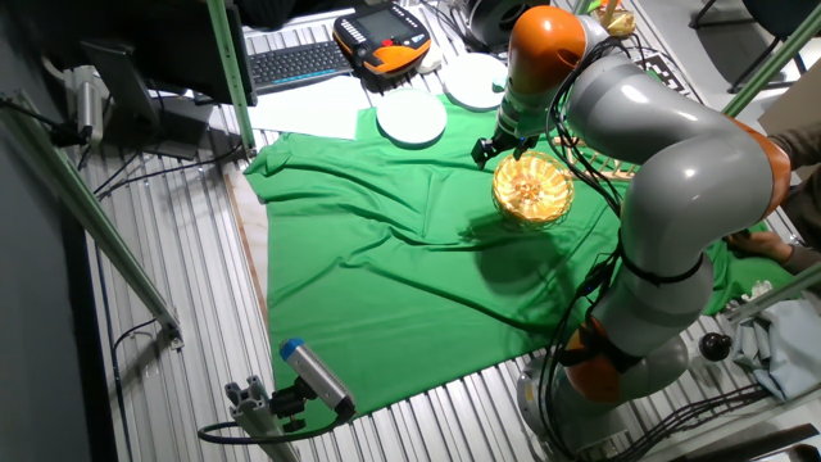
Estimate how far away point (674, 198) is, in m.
0.703
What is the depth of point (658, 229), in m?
0.724
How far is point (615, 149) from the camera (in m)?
0.855
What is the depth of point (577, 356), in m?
0.969
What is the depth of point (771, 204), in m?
0.727
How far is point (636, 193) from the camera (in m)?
0.741
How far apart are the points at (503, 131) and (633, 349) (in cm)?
51.4
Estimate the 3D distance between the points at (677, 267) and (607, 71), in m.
0.306
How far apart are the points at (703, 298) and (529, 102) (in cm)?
46.2
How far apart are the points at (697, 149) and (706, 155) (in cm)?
1.7
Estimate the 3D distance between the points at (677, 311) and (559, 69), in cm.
43.4
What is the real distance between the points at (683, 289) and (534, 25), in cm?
47.9
